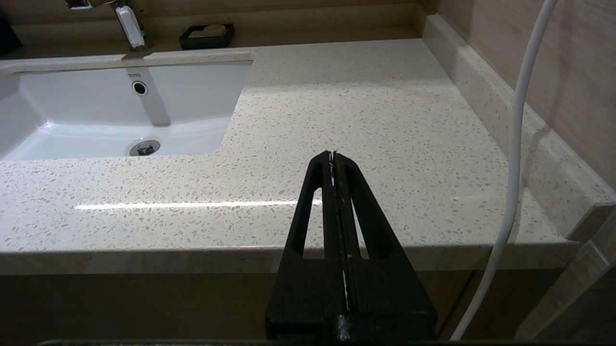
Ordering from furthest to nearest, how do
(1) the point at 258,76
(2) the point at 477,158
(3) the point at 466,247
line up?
(1) the point at 258,76 → (2) the point at 477,158 → (3) the point at 466,247

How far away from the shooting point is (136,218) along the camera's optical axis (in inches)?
10.64

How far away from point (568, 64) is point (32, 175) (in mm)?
519

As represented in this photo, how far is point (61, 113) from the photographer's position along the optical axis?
62.9 cm

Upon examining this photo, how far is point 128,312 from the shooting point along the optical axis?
34.2 cm

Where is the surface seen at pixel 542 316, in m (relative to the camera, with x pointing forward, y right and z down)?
(0.268, 0.203, 0.125)

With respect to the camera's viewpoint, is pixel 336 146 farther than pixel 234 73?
No

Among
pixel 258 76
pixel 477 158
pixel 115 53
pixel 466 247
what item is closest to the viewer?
pixel 466 247

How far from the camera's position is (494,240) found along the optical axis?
0.23 meters

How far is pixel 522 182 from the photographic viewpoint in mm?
266

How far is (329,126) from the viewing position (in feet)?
1.16

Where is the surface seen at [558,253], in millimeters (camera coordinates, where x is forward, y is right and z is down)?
(227, 185, 59)

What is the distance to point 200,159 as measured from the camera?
0.33 meters

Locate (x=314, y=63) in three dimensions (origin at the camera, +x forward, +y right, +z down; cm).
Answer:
(49.7, 0.7, -17.8)

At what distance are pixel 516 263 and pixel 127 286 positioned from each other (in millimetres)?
345

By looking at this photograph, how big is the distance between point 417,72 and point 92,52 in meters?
0.64

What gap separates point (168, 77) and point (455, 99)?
498 millimetres

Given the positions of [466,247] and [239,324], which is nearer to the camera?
[466,247]

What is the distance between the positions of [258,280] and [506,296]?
23.5cm

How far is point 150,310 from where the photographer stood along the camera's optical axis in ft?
1.10

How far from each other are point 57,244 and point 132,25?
0.48m

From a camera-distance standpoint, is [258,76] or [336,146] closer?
[336,146]

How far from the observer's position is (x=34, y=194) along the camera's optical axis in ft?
1.02
